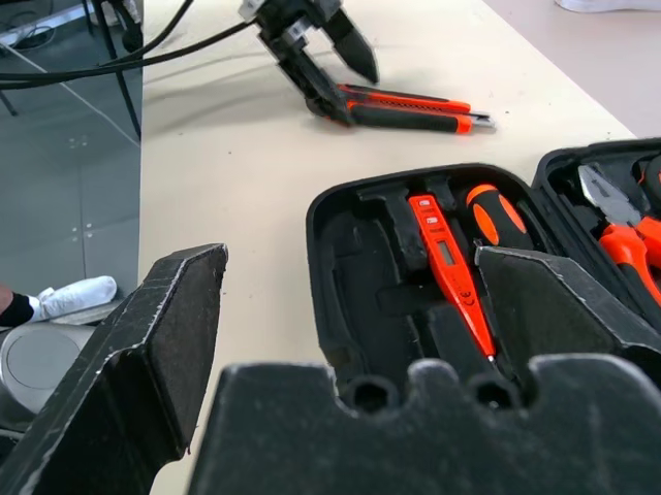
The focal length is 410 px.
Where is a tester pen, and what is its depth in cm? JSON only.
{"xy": [448, 274], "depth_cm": 21.4}
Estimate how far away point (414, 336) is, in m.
0.21
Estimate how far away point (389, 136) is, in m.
0.32
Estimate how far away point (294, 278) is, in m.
0.24
